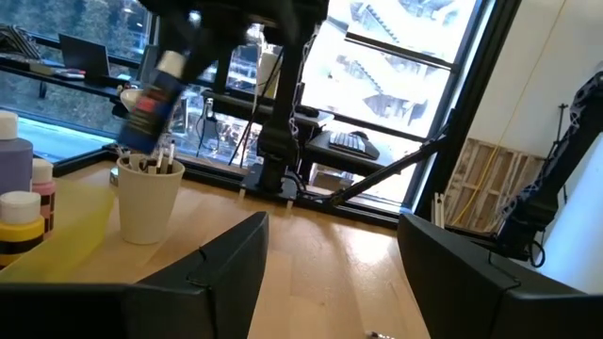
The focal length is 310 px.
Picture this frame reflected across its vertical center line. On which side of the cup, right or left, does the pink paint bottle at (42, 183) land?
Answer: Right.
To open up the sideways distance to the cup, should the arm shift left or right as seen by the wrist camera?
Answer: Right.
